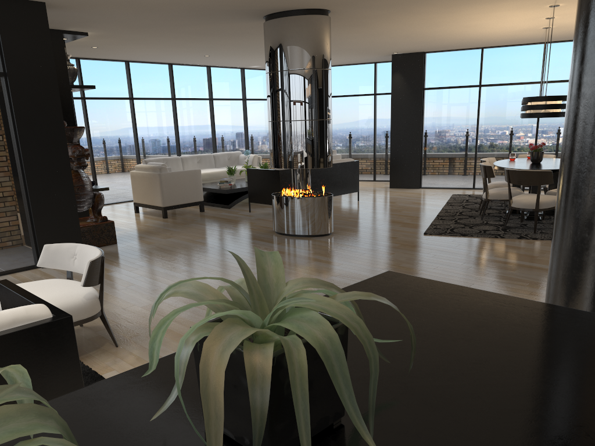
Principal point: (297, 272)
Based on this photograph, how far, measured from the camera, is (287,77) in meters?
6.27

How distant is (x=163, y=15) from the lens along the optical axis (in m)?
6.09

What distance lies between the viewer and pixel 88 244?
256 inches

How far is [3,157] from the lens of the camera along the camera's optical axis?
5.33 metres

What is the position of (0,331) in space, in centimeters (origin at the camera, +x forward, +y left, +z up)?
(193, 112, -23)

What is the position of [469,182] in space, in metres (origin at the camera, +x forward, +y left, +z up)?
(10.71, -3.60, 1.87)

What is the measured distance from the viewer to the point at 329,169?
8.93 meters

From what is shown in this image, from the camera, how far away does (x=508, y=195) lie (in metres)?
7.17

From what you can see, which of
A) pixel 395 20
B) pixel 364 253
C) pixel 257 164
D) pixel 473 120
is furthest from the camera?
pixel 257 164

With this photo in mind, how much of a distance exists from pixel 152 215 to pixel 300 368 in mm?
8792

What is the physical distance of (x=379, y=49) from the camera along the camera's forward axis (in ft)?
31.7

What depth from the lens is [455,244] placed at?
612 cm

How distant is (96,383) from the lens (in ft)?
2.76

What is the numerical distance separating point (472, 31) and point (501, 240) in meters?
3.80

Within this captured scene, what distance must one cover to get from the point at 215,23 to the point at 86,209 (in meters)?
2.95

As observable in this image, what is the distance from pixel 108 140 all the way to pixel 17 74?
504 cm

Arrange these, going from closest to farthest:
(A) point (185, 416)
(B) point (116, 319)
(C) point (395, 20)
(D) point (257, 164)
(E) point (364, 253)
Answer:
1. (A) point (185, 416)
2. (B) point (116, 319)
3. (E) point (364, 253)
4. (C) point (395, 20)
5. (D) point (257, 164)

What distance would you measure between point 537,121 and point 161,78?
7.60 metres

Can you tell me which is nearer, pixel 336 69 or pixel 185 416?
pixel 185 416

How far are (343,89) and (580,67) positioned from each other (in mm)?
11138

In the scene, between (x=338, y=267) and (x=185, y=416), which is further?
(x=338, y=267)

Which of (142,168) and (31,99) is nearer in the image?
(31,99)

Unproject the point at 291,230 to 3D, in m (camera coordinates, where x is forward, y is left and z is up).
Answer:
(6.82, 0.07, 0.55)
